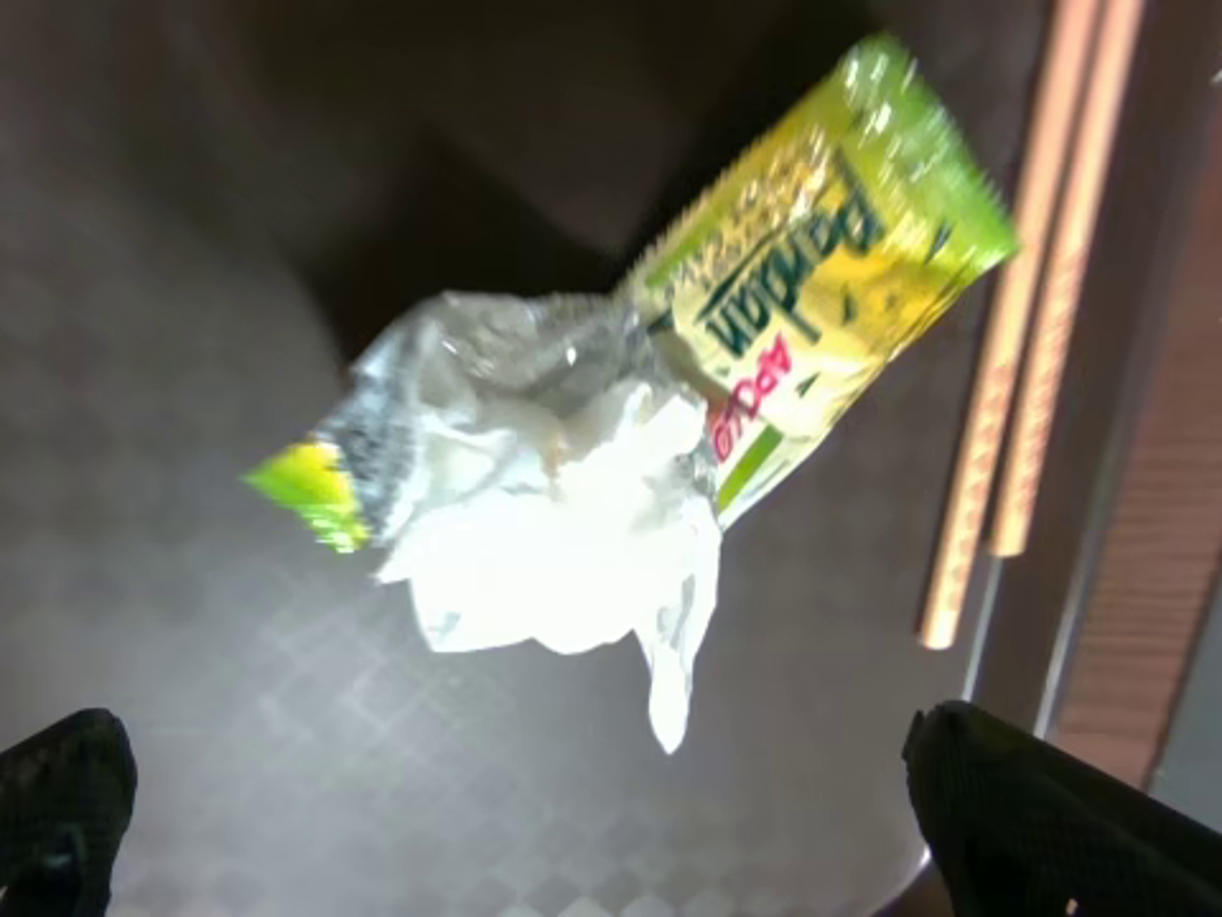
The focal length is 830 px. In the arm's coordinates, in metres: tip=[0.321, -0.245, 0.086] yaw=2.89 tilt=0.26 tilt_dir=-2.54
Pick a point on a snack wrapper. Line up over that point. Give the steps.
Snack wrapper: at (841, 233)
Where the gripper would land: (462, 569)
Error right in the picture ≈ 0.080 m
Error up in the picture ≈ 0.060 m
Picture right, in the arm's axes = (cos(yaw), sin(yaw)) = (cos(2.89), sin(2.89)) = (-0.969, 0.249)
Picture up, in the arm's axes = (-sin(yaw), cos(yaw)) = (-0.249, -0.969)
Move = error right × picture right + error up × picture up = 0.080 × (-0.969, 0.249) + 0.060 × (-0.249, -0.969) = (-0.092, -0.038) m
Target = tip + move = (0.321, -0.245) + (-0.092, -0.038) = (0.229, -0.283) m
Distance to move = √((-0.092)² + (-0.038)²) = 0.100 m
Lined up before the move (within 0.02 m)? 0.100 ≥ 0.02, so no
